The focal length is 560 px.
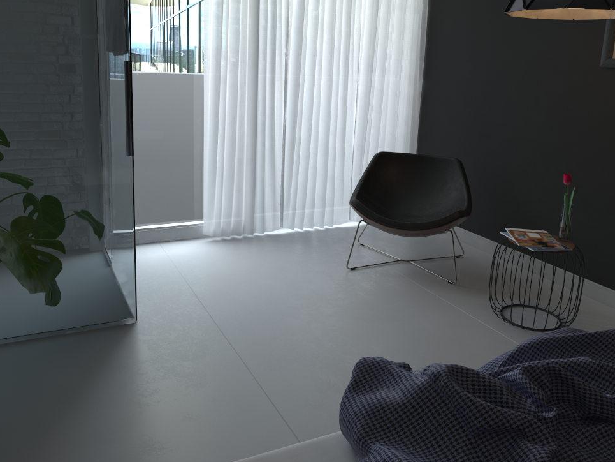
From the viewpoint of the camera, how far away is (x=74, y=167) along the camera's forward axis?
2.50 meters

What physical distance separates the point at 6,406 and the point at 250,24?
2766 millimetres

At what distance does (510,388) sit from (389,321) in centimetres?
173

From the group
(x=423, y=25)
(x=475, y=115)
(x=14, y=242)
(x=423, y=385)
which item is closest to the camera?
(x=423, y=385)

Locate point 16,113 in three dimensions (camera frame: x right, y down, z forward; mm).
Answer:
(-1231, -493, 2336)

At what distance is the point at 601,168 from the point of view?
3.22 metres

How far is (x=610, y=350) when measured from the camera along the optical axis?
1.47 m

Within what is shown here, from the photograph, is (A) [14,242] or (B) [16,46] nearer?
(A) [14,242]

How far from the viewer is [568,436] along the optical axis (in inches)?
49.8

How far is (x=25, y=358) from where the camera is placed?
2.48m

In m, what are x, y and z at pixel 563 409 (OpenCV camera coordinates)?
(0.57, 0.40, 1.30)

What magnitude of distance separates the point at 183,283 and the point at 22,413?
132cm

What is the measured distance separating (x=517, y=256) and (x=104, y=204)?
2694 mm

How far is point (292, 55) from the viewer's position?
13.2 feet

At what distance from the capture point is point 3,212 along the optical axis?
2427 millimetres

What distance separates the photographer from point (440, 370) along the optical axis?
4.08 ft

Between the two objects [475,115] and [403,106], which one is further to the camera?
[403,106]

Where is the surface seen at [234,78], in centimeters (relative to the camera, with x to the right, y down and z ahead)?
(-50, -105, 383)

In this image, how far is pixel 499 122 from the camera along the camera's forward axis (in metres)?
3.87

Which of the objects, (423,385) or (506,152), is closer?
(423,385)

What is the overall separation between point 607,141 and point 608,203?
1.15ft

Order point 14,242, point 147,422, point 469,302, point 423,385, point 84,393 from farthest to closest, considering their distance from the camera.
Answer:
1. point 469,302
2. point 84,393
3. point 147,422
4. point 14,242
5. point 423,385

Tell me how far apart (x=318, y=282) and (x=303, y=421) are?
4.43 ft
